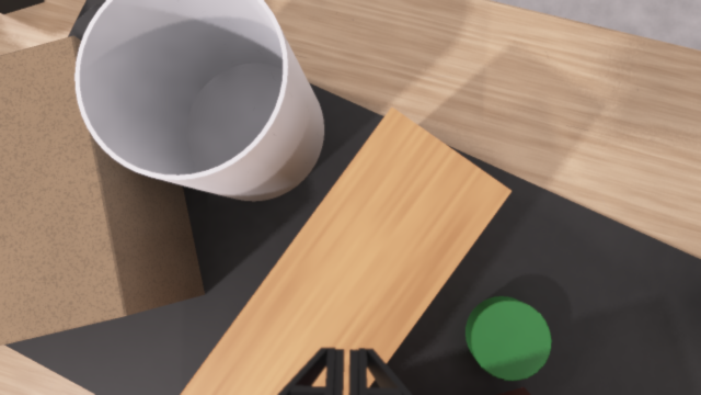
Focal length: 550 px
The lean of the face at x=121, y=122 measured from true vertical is 0°.
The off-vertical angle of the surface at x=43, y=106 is 90°.
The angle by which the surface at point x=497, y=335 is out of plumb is 90°.
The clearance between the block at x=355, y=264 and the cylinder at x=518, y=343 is 3.1 centimeters.
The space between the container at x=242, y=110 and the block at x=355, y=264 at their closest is 2.9 centimeters.
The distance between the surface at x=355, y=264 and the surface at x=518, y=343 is 11.3 centimeters.
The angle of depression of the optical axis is 83°.
